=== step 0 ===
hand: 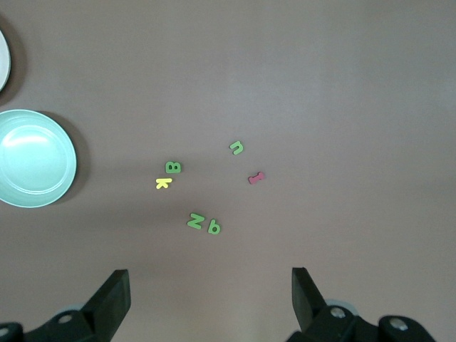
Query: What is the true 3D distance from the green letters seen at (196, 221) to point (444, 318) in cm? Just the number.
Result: 66.5
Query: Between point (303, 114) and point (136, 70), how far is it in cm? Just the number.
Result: 35.7
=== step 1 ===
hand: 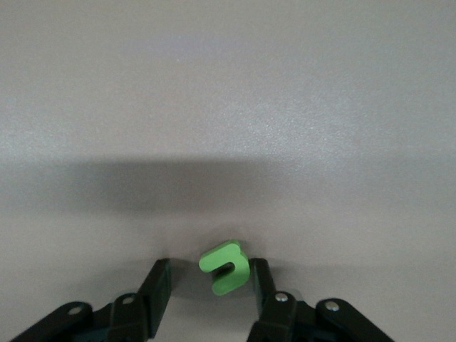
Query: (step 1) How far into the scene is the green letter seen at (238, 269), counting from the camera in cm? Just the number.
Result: 14.5
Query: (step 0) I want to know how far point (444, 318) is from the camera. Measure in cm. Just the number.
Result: 68.5
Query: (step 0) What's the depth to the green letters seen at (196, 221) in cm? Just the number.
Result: 60.7
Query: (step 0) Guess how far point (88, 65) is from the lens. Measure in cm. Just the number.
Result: 54.7
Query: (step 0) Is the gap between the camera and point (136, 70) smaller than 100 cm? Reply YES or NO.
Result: YES
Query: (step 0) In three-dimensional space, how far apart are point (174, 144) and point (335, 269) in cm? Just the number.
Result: 46.9
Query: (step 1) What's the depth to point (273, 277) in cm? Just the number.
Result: 15.2
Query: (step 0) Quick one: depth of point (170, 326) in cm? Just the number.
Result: 65.2
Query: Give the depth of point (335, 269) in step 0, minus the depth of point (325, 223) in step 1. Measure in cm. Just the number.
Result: 49.7
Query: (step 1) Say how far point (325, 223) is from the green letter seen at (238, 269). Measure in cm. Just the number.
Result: 5.3
